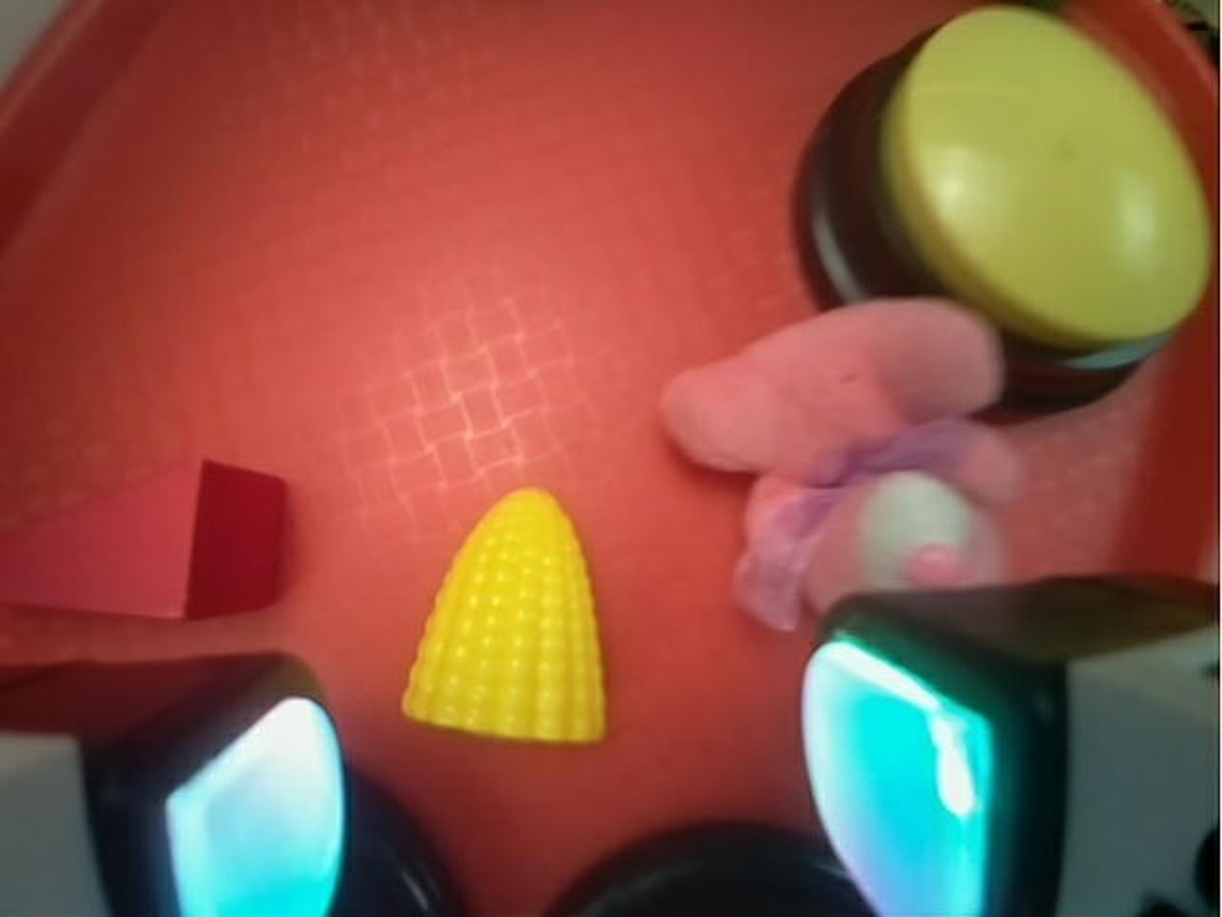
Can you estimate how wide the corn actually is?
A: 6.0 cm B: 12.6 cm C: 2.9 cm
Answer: C
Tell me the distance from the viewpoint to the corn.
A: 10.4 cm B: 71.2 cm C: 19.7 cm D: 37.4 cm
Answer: A
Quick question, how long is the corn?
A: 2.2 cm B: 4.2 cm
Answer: B
